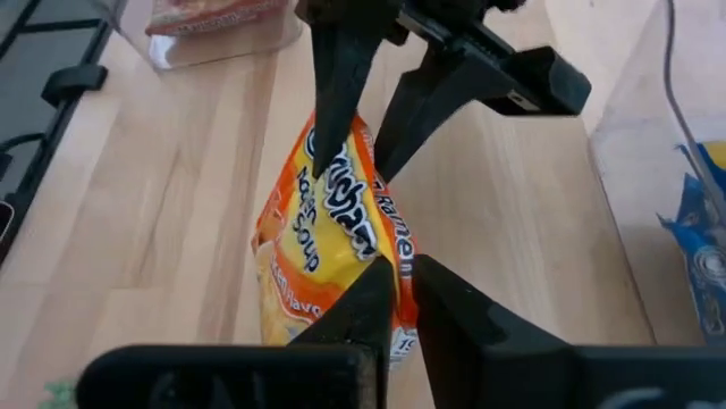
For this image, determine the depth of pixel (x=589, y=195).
About 229 millimeters
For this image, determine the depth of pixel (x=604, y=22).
About 295 millimeters
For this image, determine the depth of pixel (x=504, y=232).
About 225 millimeters
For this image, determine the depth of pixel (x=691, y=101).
About 250 millimeters
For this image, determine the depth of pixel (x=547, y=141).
About 251 millimeters
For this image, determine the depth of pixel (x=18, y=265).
About 260 millimeters
